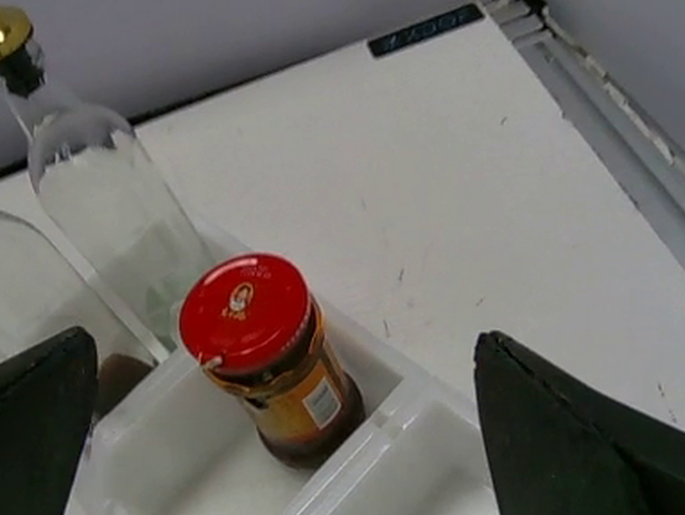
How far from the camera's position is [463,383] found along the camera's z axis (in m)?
0.43

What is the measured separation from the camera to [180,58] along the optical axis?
2.262ft

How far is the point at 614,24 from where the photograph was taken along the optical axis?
58.0 centimetres

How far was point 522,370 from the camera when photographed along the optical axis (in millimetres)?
120

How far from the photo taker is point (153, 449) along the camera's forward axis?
0.40 meters

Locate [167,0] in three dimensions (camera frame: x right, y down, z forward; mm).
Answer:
(-161, -236, 643)

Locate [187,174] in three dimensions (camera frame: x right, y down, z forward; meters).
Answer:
(-0.139, -0.074, 0.626)

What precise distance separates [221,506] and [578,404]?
0.36 meters

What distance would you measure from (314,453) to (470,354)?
11.8 cm

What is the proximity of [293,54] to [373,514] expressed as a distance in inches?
19.48

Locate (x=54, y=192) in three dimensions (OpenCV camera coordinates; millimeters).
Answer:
(-147, -33, 352)

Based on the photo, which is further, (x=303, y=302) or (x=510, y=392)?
(x=303, y=302)

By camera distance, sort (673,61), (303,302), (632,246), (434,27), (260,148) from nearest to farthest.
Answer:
(303,302), (632,246), (673,61), (260,148), (434,27)

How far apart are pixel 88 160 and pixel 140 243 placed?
0.06 meters

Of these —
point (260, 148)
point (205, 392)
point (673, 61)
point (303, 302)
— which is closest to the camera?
point (303, 302)

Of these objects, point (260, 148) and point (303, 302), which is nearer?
point (303, 302)

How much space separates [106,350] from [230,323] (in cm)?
12.5

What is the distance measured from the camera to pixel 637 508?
0.08 metres

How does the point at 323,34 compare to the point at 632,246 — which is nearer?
the point at 632,246

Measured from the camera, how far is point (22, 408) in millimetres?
110

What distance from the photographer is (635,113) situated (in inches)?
22.87

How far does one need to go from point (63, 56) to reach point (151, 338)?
1.068ft

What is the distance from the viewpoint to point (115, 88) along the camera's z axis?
698mm
